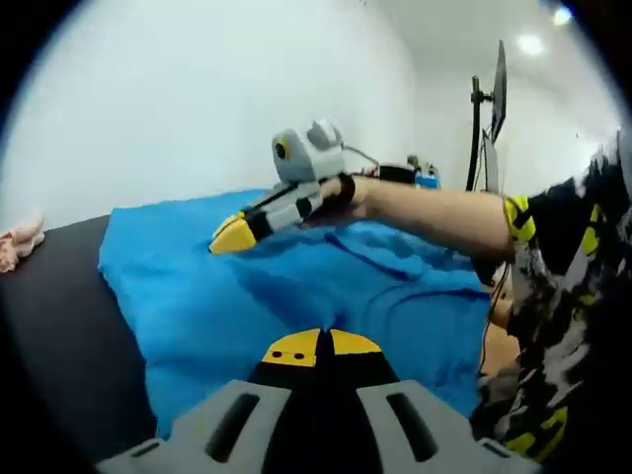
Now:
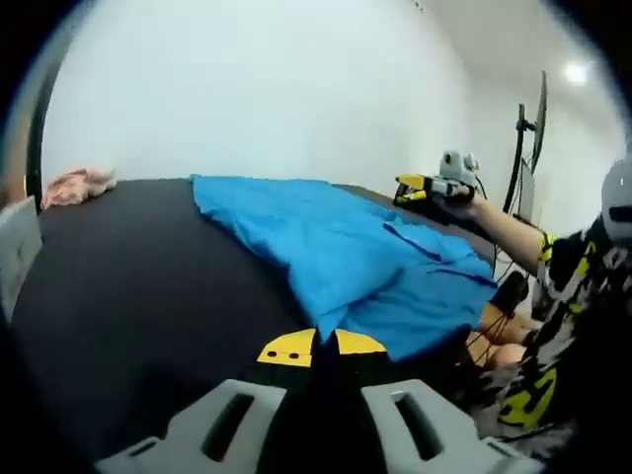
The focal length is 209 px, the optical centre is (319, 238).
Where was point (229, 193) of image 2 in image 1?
[140, 229]
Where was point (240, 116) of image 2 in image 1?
[157, 132]
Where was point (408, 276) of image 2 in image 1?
hidden
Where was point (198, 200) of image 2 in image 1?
[102, 250]
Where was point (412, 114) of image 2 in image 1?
[353, 99]
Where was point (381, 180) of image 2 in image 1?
hidden
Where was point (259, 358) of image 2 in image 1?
on the gripper
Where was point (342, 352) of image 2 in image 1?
on the gripper
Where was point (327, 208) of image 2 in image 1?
hidden
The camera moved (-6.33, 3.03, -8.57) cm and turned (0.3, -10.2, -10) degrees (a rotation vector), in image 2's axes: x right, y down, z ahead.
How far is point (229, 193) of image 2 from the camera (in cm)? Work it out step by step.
Match in image 1: (140, 229)
Lens distortion: too large to triangulate
Depth by eye ≈ 39.2 cm
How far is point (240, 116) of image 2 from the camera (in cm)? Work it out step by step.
Match in image 1: (157, 132)
Lens distortion: too large to triangulate
Depth by eye ≈ 54.1 cm
